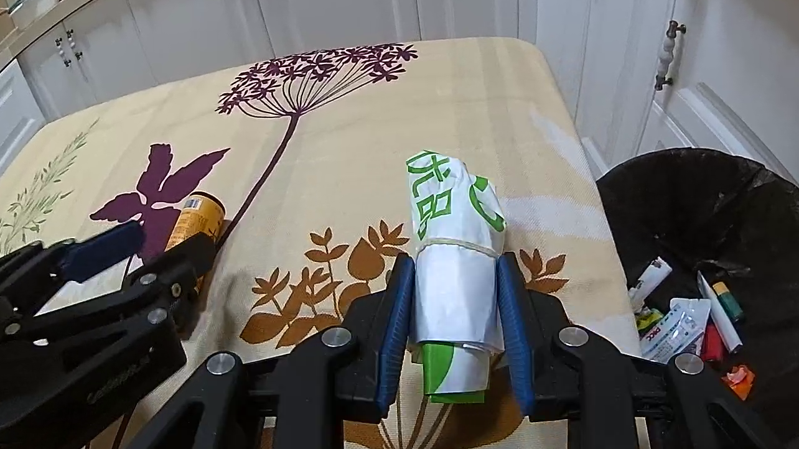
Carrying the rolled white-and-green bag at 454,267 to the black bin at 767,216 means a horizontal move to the right in the frame.
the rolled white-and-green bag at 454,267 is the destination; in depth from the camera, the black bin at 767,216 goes closer
